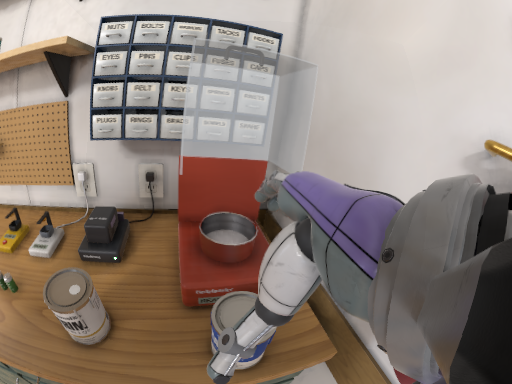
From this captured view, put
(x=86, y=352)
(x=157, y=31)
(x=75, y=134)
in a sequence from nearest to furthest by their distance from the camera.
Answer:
(x=86, y=352) → (x=157, y=31) → (x=75, y=134)

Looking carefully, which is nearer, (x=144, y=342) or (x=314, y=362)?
(x=144, y=342)

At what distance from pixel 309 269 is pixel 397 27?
48.1 cm

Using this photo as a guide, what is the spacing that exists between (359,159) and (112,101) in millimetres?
611

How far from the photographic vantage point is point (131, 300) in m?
0.398

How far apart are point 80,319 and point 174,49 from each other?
64.4 centimetres

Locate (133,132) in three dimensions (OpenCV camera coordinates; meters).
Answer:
(-0.321, -0.156, 0.494)

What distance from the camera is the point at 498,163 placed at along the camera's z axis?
15.6 cm

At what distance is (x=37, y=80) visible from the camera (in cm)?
39.7

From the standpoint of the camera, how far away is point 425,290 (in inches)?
1.23

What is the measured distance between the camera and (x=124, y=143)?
61.6 cm

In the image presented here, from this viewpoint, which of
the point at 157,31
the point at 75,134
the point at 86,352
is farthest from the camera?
the point at 75,134

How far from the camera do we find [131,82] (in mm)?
477

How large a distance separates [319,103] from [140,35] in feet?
1.686

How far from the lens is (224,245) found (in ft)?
1.469

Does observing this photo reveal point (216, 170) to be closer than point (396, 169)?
No

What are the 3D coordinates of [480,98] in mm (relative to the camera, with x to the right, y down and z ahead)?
(317, -132, 168)

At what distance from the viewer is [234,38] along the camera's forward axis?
0.467m

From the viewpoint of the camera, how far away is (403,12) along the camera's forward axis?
0.826 ft

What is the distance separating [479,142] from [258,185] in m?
0.535

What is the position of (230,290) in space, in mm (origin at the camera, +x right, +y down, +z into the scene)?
(-54, 210, 431)

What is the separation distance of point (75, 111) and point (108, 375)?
734 millimetres
